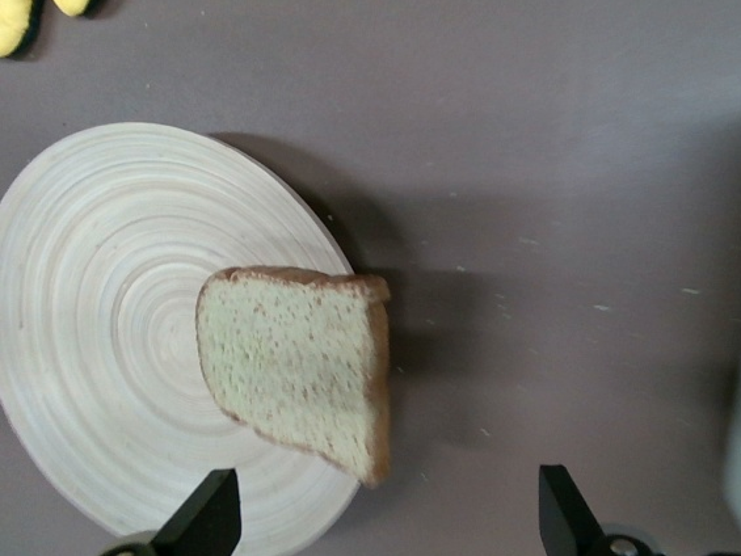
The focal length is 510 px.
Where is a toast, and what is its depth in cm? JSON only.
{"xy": [295, 366], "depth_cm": 30.1}
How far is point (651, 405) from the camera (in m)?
0.30
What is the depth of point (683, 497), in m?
0.30
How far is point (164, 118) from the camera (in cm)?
33.7
